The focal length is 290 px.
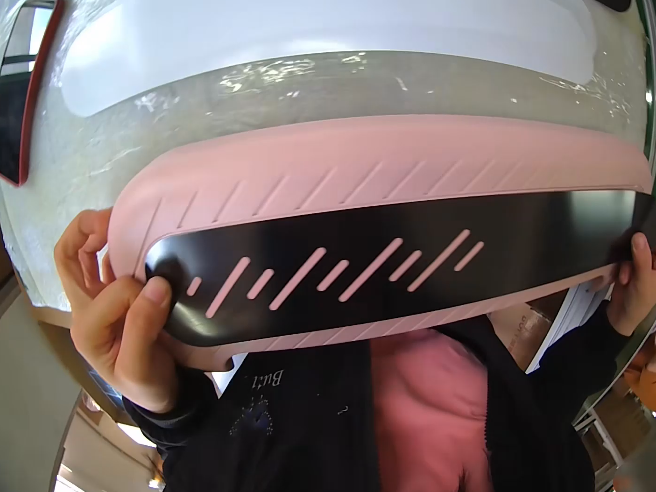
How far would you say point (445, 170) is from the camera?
12.3cm

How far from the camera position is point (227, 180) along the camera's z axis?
0.117m

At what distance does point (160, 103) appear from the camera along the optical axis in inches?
5.40

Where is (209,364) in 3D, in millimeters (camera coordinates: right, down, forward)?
(-87, 86, 185)

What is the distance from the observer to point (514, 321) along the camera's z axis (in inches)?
36.20

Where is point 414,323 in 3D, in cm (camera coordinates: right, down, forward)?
(5.9, 5.3, 18.5)

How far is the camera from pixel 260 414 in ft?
0.633

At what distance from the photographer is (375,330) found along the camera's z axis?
0.603ft

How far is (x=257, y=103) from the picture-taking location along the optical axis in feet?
0.484

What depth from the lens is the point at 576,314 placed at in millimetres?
355

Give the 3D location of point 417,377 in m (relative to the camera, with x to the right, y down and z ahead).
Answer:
(0.074, 0.111, 0.215)

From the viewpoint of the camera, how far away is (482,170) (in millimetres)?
124

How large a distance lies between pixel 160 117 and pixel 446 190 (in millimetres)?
169
